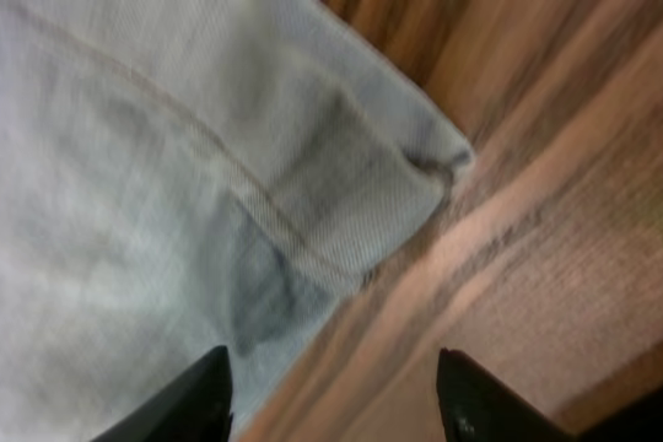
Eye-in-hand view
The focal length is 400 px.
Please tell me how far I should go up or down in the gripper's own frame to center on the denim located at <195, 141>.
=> 5.1 cm up
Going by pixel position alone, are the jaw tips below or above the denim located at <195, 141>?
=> below
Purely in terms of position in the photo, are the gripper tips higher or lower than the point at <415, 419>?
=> higher
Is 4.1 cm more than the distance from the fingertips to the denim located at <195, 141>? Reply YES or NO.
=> NO
